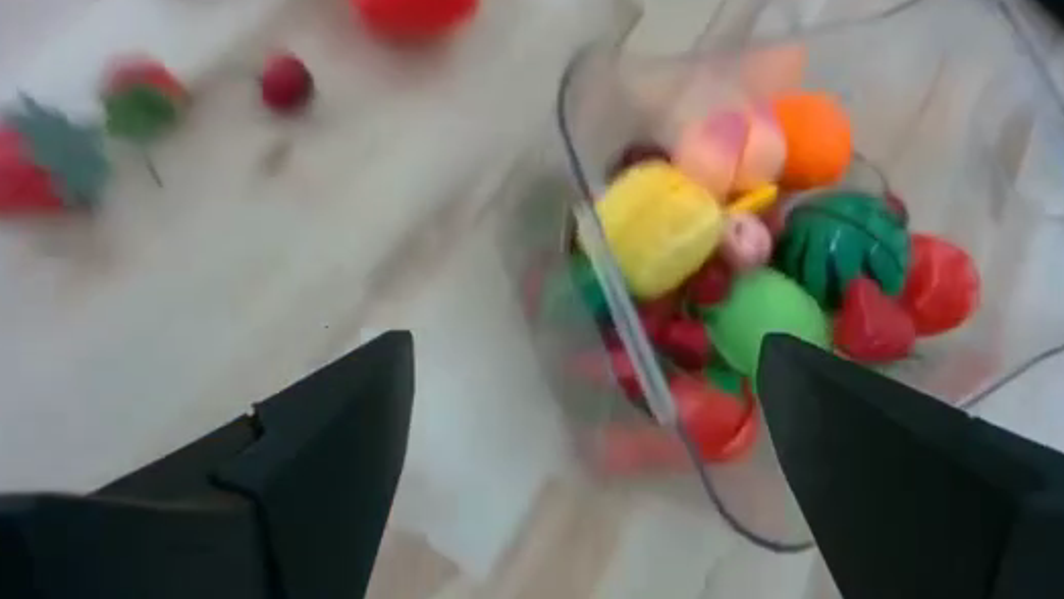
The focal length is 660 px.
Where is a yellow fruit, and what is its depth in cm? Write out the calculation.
Location: (661, 225)
Edge pixels: (611, 183), (697, 269)
Size in the image = sqrt((697 - 611)**2 + (269 - 183)**2) = 122 px
Actual size ~ 4.7 cm
Distance from the camera = focal length * actual size / size in the image = 660 * 4.7 / 122 = 25.4 cm
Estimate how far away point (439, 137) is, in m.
0.304
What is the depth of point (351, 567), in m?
0.080
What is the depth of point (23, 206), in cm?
23.1
